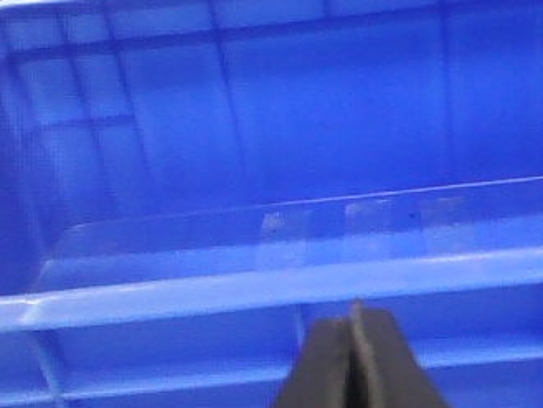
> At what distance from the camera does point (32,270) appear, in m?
It's roughly 0.528 metres from the lens.
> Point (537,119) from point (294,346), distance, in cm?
About 34.7 centimetres apart.
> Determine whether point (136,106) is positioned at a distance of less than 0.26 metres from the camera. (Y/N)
N.
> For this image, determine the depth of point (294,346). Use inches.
Around 8.7 inches.
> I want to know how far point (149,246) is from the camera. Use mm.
544 millimetres.
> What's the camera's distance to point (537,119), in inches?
About 20.2 inches from the camera.
